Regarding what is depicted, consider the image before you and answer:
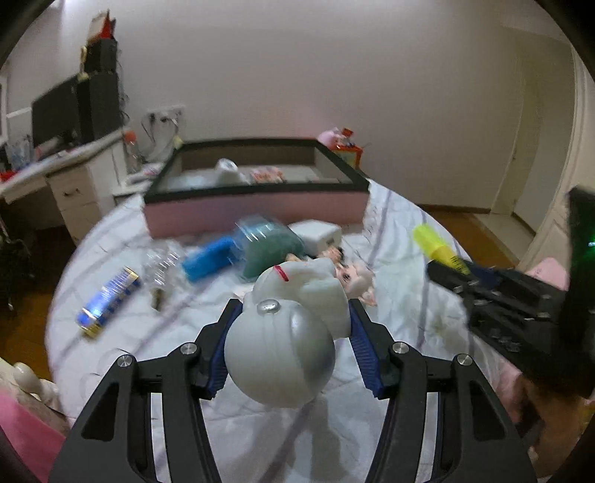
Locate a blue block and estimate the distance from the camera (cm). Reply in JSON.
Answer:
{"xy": [208, 260], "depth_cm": 20.4}

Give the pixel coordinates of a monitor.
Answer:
(56, 119)

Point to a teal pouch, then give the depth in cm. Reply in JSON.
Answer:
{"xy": [272, 249], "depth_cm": 20.4}

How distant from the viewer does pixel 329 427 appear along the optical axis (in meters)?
0.11

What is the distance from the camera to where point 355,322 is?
97 millimetres

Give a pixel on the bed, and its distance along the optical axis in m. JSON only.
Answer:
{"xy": [180, 322], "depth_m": 0.161}

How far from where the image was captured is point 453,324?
0.17m

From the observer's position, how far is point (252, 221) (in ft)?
0.67

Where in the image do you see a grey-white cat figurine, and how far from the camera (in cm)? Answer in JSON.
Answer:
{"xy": [286, 334], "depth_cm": 7.3}

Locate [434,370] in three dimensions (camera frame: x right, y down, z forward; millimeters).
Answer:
(53, 46, 63)

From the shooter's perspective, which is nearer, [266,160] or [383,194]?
[383,194]

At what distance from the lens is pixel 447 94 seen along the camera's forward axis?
1.25 metres

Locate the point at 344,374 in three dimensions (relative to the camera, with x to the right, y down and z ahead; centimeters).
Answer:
(3.7, 9.2, 14.1)

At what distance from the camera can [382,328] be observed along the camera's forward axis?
8.8 cm

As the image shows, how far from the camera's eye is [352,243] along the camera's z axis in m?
0.26

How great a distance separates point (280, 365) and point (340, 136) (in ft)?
4.95

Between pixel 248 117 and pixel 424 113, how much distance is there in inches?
51.96

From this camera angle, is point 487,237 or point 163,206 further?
point 487,237

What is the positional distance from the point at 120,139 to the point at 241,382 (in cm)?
140.1

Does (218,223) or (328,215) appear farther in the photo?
(328,215)

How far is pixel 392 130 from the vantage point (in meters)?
1.41

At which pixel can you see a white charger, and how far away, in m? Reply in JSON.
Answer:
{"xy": [320, 234], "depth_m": 0.223}

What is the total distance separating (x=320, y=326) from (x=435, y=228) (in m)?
0.31
